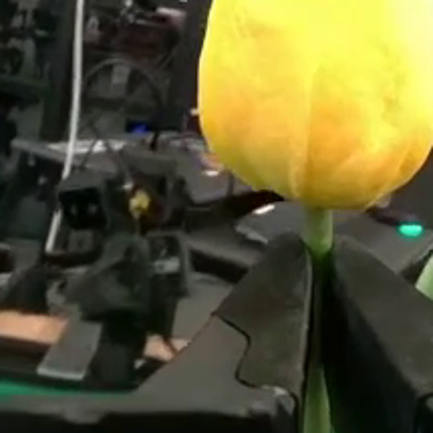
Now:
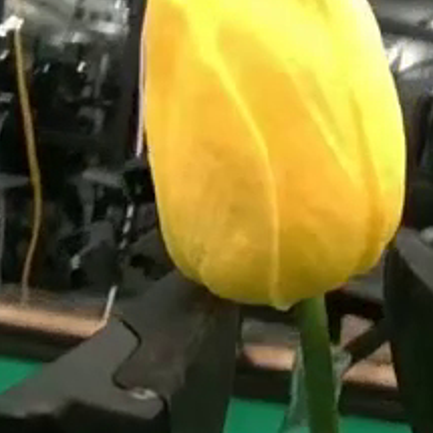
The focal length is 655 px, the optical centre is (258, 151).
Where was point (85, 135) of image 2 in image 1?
[11, 73]
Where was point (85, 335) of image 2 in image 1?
[14, 334]
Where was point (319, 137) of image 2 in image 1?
moved
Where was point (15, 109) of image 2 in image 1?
out of view
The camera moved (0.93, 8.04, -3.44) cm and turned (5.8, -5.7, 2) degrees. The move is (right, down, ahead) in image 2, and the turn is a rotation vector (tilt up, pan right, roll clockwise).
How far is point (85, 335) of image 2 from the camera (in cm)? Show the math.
In image 1: (14, 334)
Lens distortion: small
With the camera's turn undone = (14, 334) rotated by (-5.8, 5.7, -2) degrees = (86, 408)
Parallax in y = 408 - 335 = 73 px
Pixels from centre = 408 - 151 = 257 px
Depth = (focal length * move down - pixels from centre * move ahead) / parallax = (655 * 8.04 - 257 * (-3.44)) / 73 = (5266.2 - (-884.08)) / 73 = 6150.28 / 73 = 84.3 cm
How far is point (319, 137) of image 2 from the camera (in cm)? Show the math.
In image 1: it moved, so can't triangulate
Depth by eye ≈ 8.4 cm
